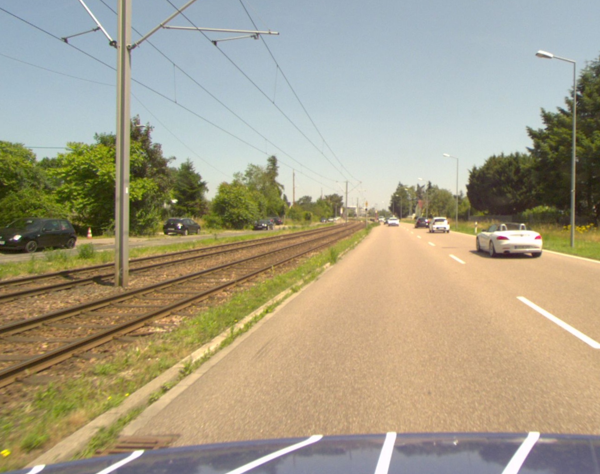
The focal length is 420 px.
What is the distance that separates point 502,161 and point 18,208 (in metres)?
51.5

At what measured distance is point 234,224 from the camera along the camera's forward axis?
4994 cm

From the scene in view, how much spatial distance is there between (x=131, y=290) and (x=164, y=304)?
1.94 m

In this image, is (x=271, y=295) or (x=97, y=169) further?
(x=97, y=169)

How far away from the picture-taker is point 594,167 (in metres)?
27.2

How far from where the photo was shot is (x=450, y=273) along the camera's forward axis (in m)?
10.9

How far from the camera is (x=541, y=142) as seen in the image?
105 ft

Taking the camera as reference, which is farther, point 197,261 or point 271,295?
point 197,261

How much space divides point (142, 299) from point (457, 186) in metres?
42.2

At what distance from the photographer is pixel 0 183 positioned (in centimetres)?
2504

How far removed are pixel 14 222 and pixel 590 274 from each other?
23901mm

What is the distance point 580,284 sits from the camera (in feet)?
27.5

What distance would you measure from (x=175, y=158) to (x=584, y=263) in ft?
97.3

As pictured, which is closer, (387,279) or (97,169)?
(387,279)

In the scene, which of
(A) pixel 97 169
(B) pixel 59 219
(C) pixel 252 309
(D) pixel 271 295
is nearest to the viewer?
(C) pixel 252 309

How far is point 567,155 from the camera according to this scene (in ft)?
97.3

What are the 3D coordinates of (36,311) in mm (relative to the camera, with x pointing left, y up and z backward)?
(4531, -1321, -8893)

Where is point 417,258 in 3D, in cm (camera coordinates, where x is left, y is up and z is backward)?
(-442, -82, -1500)

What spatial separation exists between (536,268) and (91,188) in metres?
28.7

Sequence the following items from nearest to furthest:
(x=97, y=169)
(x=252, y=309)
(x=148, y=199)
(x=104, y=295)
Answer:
(x=252, y=309), (x=104, y=295), (x=97, y=169), (x=148, y=199)

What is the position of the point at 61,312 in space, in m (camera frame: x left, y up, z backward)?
(4.14, -1.35, -8.90)

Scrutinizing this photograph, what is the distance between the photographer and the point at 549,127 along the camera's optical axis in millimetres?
36542

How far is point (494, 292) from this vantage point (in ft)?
26.2
